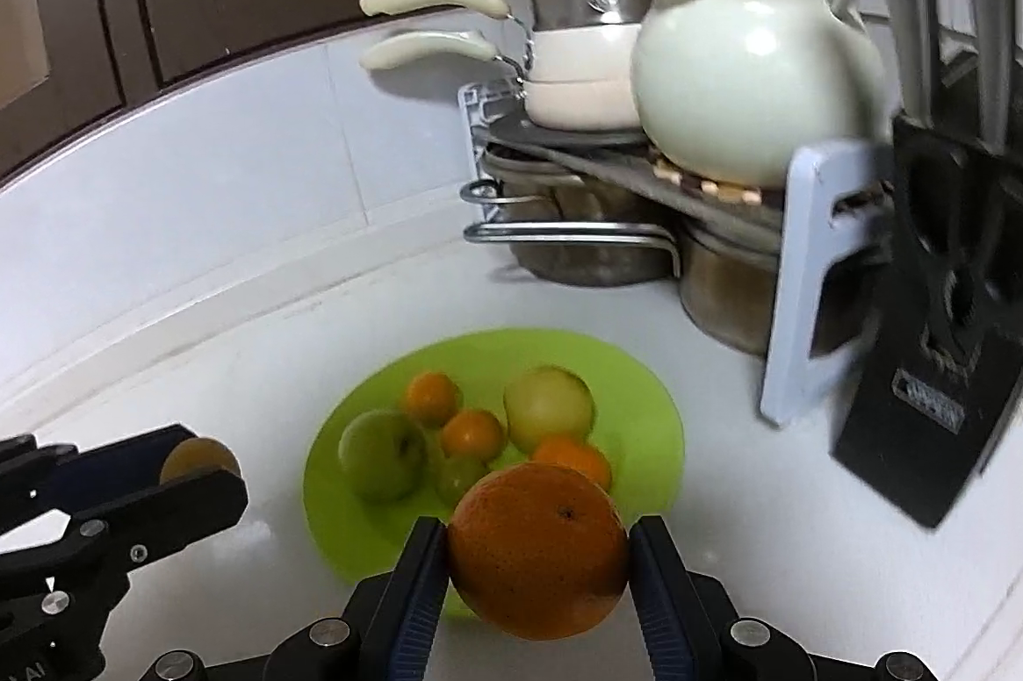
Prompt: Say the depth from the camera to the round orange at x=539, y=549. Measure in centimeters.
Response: I'd say 10.5 centimeters.

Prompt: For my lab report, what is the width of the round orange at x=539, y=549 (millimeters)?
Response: Just about 39 millimeters.

